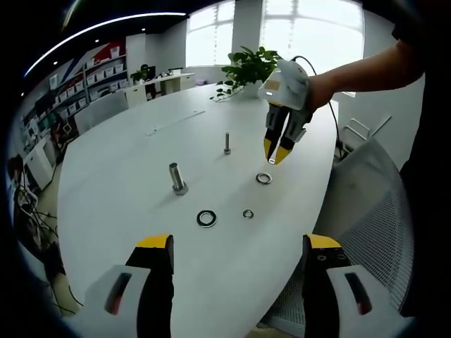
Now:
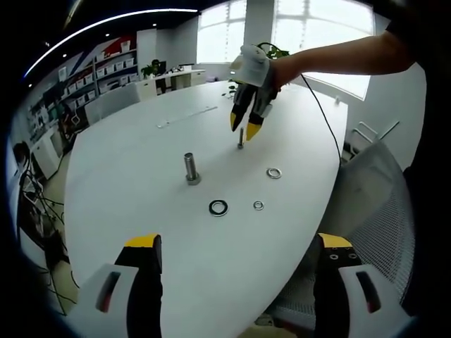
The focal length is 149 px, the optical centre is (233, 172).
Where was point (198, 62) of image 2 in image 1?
[187, 65]
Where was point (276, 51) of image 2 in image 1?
[264, 52]
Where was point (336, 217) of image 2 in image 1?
[330, 222]
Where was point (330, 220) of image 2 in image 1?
[324, 222]
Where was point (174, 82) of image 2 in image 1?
[164, 87]
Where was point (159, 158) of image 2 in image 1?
[146, 167]
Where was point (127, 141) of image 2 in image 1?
[115, 150]
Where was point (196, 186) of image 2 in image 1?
[184, 196]
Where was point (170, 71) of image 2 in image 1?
[159, 76]
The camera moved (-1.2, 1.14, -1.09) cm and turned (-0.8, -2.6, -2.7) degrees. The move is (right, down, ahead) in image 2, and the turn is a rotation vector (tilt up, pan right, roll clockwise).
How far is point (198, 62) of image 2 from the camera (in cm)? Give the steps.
Same point in image 1: (187, 65)
Lens distortion: too large to triangulate
Depth ~ 322.0 cm
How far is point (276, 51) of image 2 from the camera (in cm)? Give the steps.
Same point in image 1: (264, 52)
Lens distortion: too large to triangulate
Depth ~ 66.6 cm
